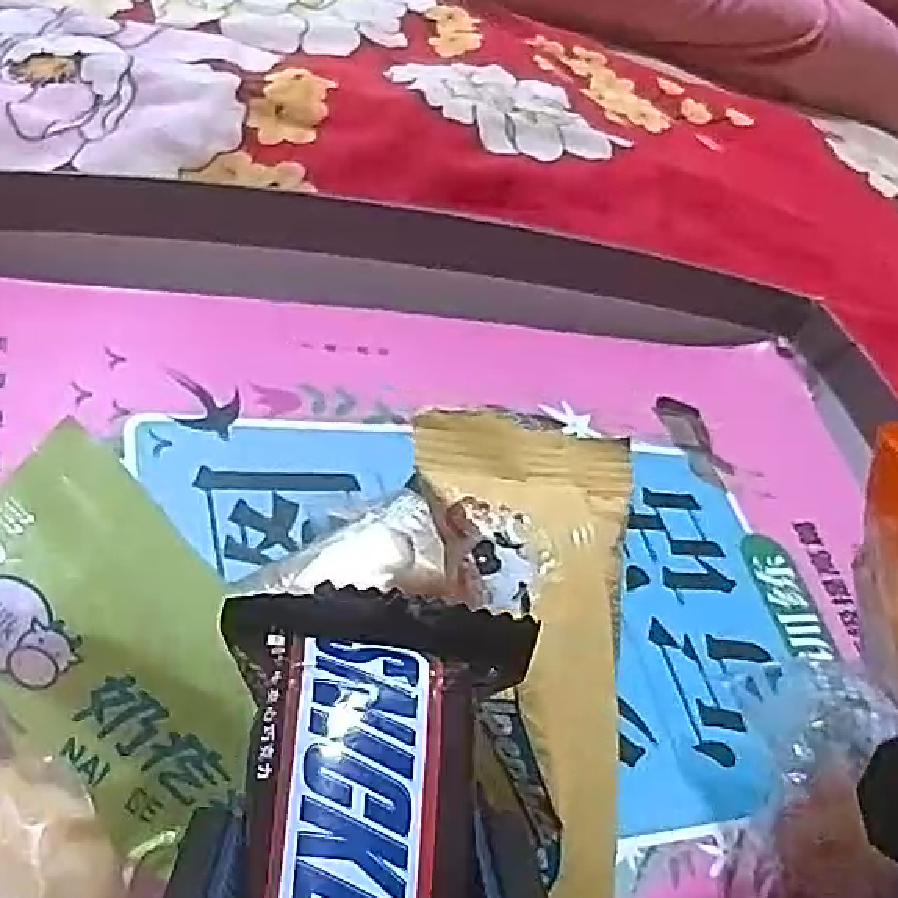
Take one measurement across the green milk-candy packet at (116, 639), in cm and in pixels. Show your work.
Real size ≈ 3.8 cm
Endpoints: (2, 734), (207, 565)
Apparent size = √((207 - 2)² + (734 - 565)²) = 266 px
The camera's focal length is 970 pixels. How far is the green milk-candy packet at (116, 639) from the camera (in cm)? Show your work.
Depth = focal length · real size / apparent size = 970 · 3.8 / 266 = 13.9 cm
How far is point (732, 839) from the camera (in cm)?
19.0
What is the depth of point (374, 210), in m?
0.255
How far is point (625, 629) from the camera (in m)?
0.218
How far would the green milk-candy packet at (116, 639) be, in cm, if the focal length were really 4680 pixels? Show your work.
Depth = focal length · real size / apparent size = 4680 · 3.8 / 266 = 66.9 cm
